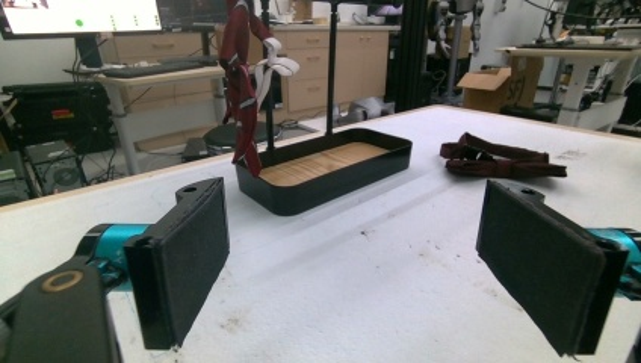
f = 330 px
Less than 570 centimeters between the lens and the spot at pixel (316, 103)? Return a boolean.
true
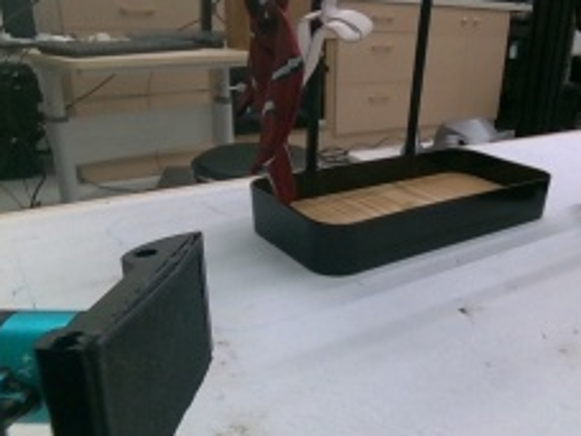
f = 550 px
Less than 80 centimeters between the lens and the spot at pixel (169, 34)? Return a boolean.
false
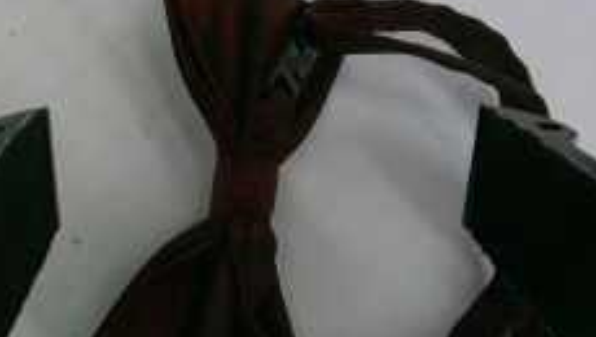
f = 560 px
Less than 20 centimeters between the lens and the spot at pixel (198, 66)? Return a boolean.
true
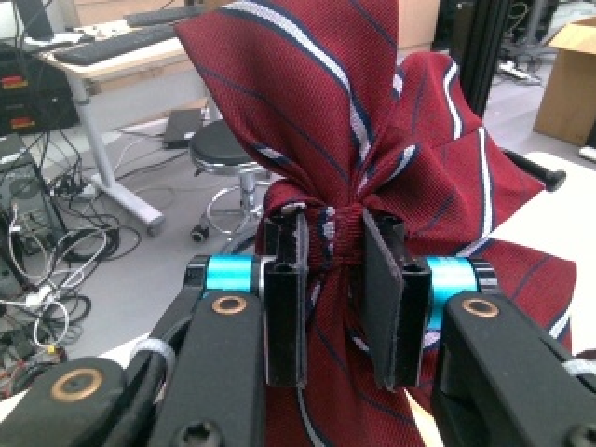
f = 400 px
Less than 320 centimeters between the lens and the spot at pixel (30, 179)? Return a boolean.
true
